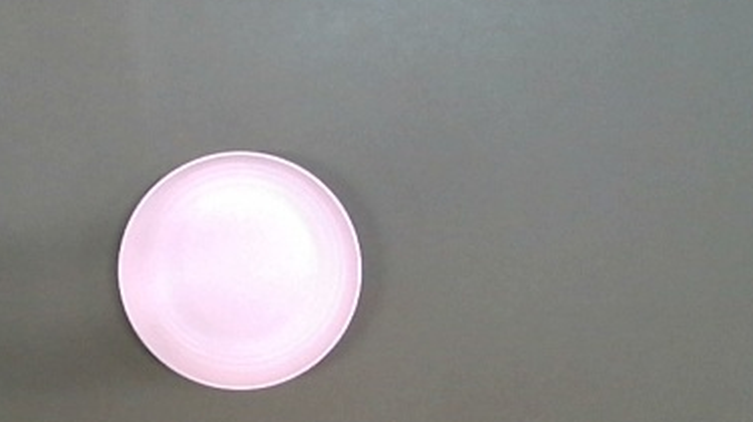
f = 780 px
The pink plate seen at column 239, row 264 narrower than 8 cm? Write 1 for yes and 0 for no.
0

which way must the pink plate seen at column 239, row 264 travel sideways to end up centred in the photo?
Right

